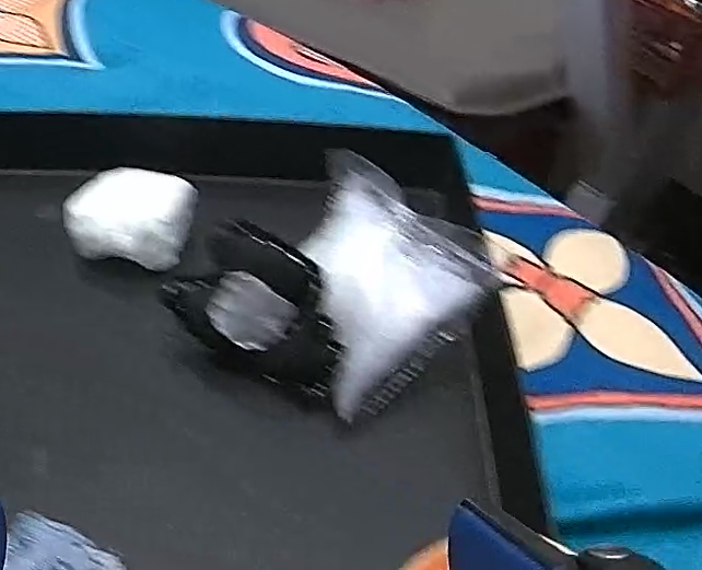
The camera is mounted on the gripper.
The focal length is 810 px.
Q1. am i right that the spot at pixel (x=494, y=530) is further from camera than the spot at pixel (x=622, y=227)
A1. no

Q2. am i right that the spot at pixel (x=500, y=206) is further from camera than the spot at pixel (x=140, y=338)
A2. yes

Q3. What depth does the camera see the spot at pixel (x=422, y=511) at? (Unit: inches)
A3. 10.4 inches

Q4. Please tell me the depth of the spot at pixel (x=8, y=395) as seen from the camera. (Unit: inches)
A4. 10.8 inches

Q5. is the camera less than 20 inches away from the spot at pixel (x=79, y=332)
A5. yes

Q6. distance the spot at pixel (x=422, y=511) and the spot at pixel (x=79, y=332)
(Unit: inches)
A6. 5.7 inches

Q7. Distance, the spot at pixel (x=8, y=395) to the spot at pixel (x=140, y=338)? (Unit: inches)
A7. 2.2 inches

